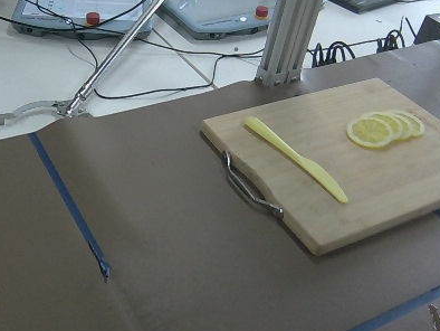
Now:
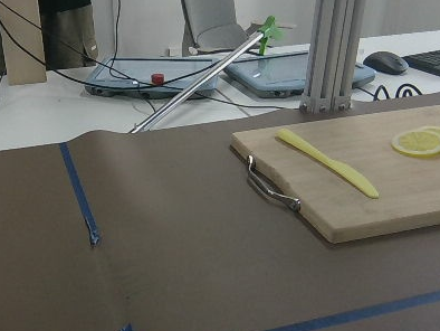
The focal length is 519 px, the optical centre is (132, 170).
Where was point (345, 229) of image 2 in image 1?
[328, 244]
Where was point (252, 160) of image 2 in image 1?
[230, 157]
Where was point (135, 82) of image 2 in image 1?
[69, 21]
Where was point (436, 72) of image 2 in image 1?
[350, 7]
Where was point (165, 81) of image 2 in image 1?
[101, 21]
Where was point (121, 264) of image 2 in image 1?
[138, 298]
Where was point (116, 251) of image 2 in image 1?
[129, 281]
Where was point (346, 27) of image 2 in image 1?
[309, 9]
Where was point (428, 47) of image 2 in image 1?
out of view
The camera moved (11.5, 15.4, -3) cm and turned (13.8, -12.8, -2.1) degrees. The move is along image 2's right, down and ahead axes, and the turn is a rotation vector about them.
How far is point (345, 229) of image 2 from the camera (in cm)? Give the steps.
In image 1: (328, 244)
Lens distortion: small
With the camera's turn undone = (328, 244) rotated by (-13.8, 12.8, 2.1) degrees = (491, 409)
Disparity in y = 409 - 229 = 180 px
Pixels from centre = 409 - 170 = 239 px
Depth = (focal length * move down - pixels from centre * move ahead) / disparity = (519 * 15.4 - 239 * (-3)) / 180 = (7992.6 - (-717)) / 180 = 8709.6 / 180 = 48.4 cm
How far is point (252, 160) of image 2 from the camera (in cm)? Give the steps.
In image 1: (230, 157)
Lens distortion: small
With the camera's turn undone = (230, 157) rotated by (-13.8, 12.8, 2.1) degrees = (360, 294)
Disparity in y = 294 - 160 = 134 px
Pixels from centre = 294 - 170 = 124 px
Depth = (focal length * move down - pixels from centre * move ahead) / disparity = (519 * 15.4 - 124 * (-3)) / 134 = (7992.6 - (-372)) / 134 = 8364.6 / 134 = 62.4 cm
